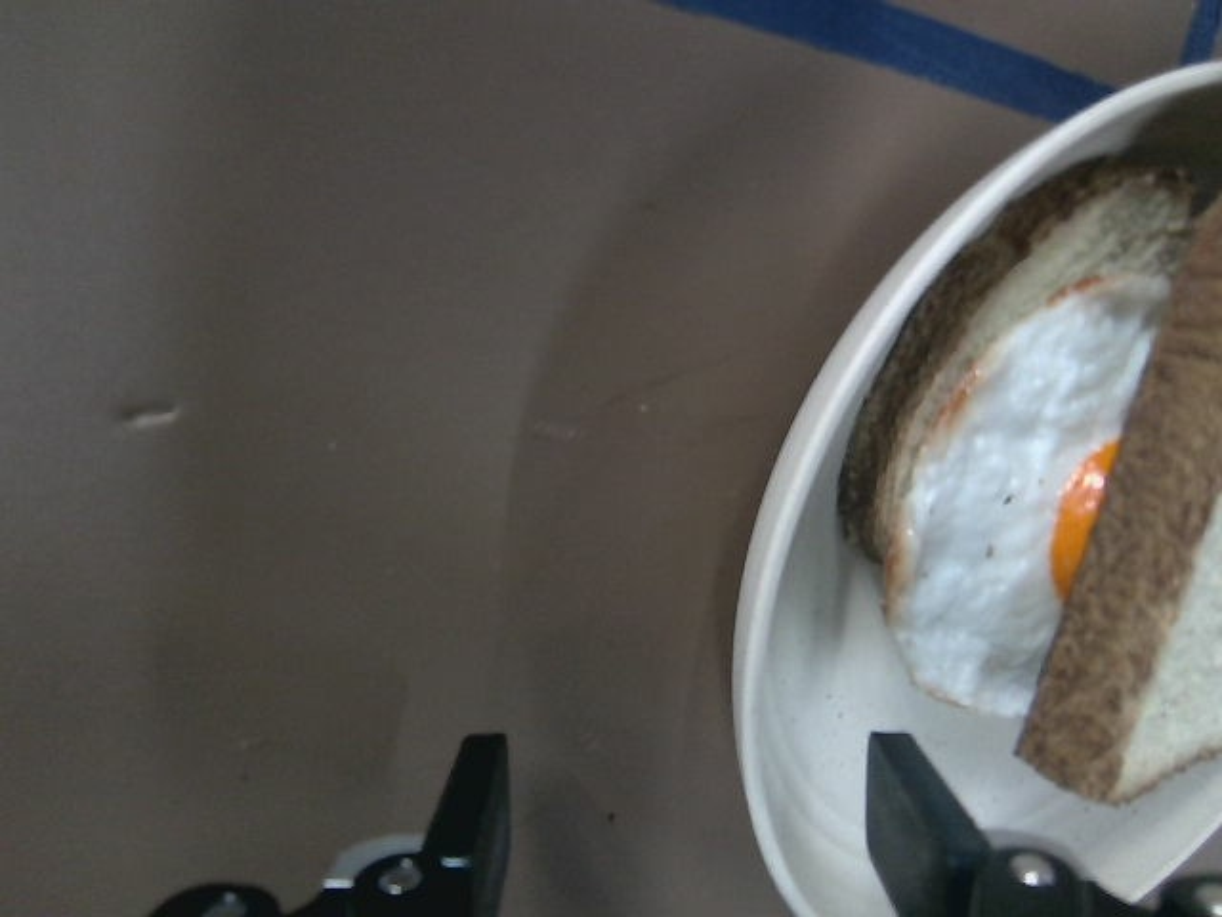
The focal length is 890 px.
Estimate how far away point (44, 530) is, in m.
0.118
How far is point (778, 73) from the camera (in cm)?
14.4
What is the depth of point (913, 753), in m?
0.143
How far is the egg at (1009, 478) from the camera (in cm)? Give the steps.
Actual size ~ 8.1 cm
Endpoints: (932, 692), (1081, 281)
Apparent size = sqrt((1081 - 932)**2 + (692 - 281)**2) = 437 px
Distance from the camera = focal length * actual size / apparent size = 890 * 8.1 / 437 = 16.5 cm
